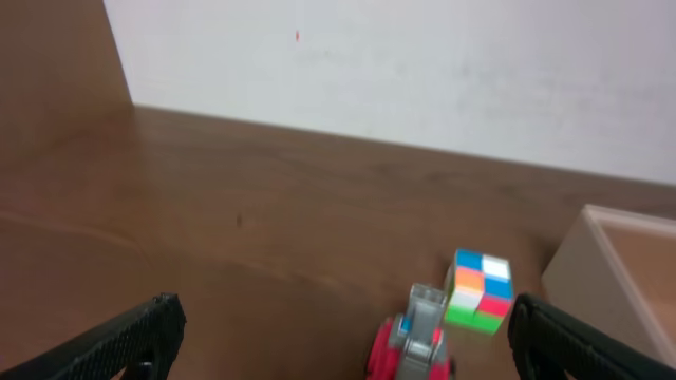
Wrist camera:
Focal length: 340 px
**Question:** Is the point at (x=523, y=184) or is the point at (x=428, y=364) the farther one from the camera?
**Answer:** The point at (x=523, y=184), it's more distant.

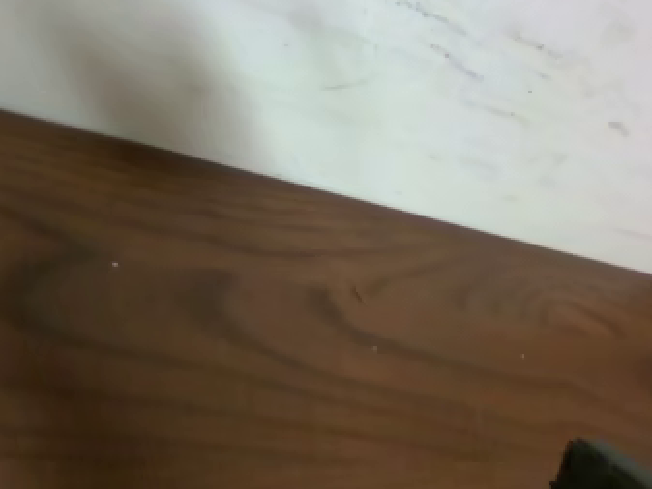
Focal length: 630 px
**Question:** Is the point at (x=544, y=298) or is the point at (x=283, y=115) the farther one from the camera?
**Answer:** The point at (x=544, y=298), it's more distant.

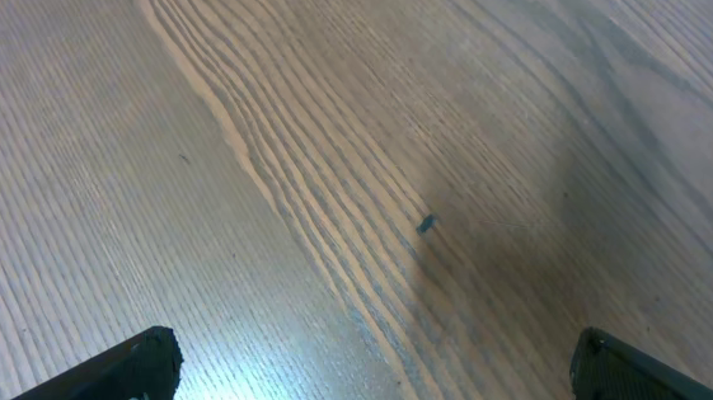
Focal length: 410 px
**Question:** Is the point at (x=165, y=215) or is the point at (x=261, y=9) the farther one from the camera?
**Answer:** The point at (x=261, y=9), it's more distant.

